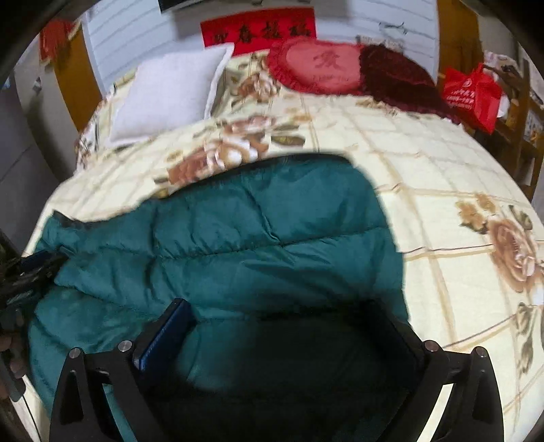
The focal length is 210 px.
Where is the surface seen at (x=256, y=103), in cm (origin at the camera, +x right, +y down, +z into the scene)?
(-5.6, -47.3, 60.8)

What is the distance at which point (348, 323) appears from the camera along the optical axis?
0.341ft

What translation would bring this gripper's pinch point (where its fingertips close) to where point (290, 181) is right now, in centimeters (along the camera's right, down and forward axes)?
(1.0, -7.5, 0.1)

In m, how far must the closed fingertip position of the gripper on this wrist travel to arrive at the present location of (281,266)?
0.030

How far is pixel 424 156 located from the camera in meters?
0.272

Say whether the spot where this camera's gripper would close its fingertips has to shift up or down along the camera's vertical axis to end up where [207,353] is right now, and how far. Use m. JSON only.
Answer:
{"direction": "down", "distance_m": 0.021}

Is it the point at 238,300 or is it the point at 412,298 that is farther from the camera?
the point at 412,298

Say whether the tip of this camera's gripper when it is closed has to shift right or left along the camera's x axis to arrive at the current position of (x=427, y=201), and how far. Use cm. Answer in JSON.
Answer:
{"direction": "right", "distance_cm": 19.1}

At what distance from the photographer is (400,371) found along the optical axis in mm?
62

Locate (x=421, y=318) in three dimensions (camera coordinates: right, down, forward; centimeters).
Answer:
(12.1, 6.3, 13.1)

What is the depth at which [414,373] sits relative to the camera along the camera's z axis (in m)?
0.052

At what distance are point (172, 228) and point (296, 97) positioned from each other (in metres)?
0.706

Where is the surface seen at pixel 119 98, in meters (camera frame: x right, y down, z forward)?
(-0.601, -0.558, 0.507)

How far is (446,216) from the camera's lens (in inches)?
7.48

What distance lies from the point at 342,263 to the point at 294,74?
799 mm

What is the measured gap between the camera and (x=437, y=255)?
162 mm

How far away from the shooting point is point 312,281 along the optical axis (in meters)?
0.109

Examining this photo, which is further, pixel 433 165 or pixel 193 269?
pixel 433 165

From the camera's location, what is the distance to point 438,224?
0.184m

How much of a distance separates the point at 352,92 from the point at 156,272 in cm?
81.0

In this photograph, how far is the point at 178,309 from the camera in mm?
96

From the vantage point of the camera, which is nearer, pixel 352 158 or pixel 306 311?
pixel 306 311

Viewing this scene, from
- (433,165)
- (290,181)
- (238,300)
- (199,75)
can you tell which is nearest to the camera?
(238,300)

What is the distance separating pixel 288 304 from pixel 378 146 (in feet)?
1.041

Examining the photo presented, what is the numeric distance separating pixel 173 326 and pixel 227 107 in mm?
718

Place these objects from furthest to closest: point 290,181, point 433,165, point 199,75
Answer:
1. point 199,75
2. point 433,165
3. point 290,181

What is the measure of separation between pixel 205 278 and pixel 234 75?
82.6 centimetres
